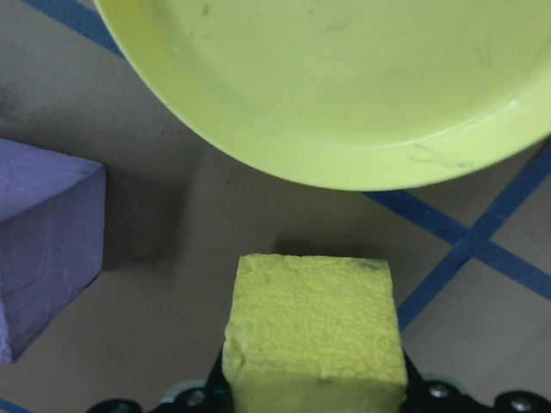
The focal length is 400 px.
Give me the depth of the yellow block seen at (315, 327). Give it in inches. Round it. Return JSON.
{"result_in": 5}
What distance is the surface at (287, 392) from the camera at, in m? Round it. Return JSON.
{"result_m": 0.13}
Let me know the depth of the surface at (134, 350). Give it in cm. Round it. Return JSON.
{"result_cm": 22}
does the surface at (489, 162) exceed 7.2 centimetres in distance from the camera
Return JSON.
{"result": true}
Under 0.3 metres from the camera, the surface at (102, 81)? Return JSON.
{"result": true}
